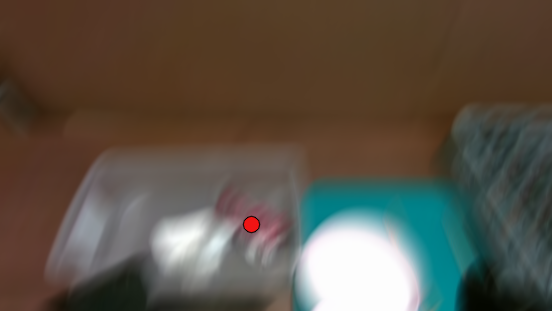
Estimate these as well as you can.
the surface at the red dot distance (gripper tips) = 43.2 cm
